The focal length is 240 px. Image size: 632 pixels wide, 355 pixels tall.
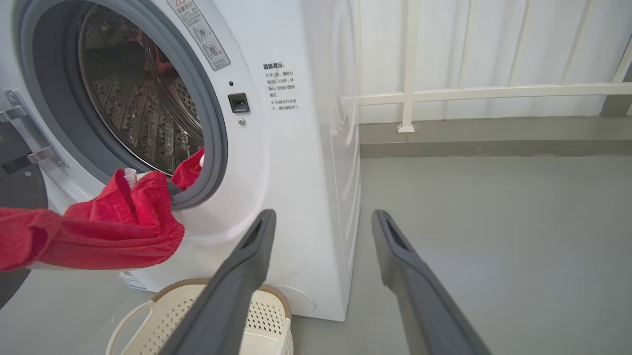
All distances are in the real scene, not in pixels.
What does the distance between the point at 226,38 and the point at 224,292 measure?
0.28m

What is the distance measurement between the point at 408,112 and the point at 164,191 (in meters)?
1.08

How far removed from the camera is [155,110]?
67.7 cm

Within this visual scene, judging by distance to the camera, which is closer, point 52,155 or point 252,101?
point 252,101

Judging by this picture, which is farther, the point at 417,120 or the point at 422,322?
the point at 417,120

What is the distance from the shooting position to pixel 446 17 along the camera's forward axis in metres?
0.96

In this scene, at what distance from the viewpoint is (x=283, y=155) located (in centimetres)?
29.9

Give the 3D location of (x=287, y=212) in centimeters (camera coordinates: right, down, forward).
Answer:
(-4.1, 2.4, 35.3)

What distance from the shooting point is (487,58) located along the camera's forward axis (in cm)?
99.3

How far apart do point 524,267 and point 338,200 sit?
0.55 m

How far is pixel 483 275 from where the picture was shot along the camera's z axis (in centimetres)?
58.1

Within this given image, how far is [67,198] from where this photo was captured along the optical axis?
0.47 meters

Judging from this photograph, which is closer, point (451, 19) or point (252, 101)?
point (252, 101)

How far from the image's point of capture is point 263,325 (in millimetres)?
523

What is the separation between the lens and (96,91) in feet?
1.55

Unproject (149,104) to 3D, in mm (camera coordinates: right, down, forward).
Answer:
(-461, -252, 661)

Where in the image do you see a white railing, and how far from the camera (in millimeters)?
(410, 93), 1098 millimeters

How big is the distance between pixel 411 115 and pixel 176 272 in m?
1.12

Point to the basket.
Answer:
(182, 311)
